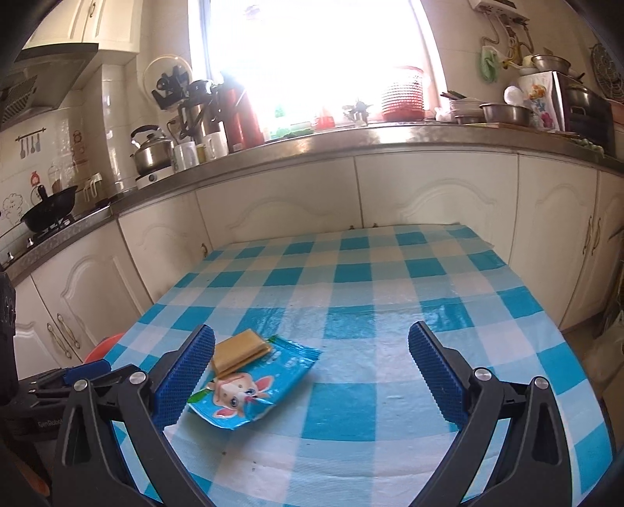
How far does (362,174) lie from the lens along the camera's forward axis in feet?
1.55

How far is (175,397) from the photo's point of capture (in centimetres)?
6.6

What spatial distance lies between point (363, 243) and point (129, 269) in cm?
83.6

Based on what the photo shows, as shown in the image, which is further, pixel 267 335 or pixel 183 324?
pixel 183 324

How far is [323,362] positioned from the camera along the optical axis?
0.21 metres

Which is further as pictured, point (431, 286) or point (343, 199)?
point (343, 199)

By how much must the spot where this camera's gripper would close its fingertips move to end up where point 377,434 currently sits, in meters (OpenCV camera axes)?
(0.046, 0.092, 0.007)

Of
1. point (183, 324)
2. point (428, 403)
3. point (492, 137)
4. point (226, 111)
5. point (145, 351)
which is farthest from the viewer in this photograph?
point (226, 111)

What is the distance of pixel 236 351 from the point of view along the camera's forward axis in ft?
0.70

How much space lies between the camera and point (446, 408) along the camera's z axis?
0.06 meters

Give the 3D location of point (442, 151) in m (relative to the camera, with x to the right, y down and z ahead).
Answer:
(0.268, -0.224, 0.413)

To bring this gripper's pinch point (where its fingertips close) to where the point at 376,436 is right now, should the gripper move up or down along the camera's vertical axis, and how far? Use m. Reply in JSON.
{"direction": "down", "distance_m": 0.093}

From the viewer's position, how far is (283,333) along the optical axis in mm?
262

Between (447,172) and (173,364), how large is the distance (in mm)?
542

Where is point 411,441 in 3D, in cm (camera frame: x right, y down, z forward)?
(7.0, 13.0, 12.3)

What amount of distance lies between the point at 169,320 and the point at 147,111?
1.23 meters

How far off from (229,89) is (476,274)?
97.9 centimetres

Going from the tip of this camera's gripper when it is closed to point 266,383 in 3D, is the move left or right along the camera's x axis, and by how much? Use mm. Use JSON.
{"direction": "left", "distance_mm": 42}

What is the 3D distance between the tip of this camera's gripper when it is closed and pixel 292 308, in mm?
179

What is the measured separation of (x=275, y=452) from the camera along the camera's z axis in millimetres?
133

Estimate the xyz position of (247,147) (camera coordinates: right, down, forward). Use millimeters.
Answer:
(-257, -434, 842)

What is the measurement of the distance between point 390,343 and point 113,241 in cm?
91.4

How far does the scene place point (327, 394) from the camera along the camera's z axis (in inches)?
7.09

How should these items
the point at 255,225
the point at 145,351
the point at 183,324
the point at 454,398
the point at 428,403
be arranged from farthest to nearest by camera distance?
the point at 255,225
the point at 183,324
the point at 145,351
the point at 428,403
the point at 454,398

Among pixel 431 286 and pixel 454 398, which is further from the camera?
pixel 431 286

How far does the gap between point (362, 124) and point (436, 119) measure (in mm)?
380

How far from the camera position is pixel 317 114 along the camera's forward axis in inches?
36.73
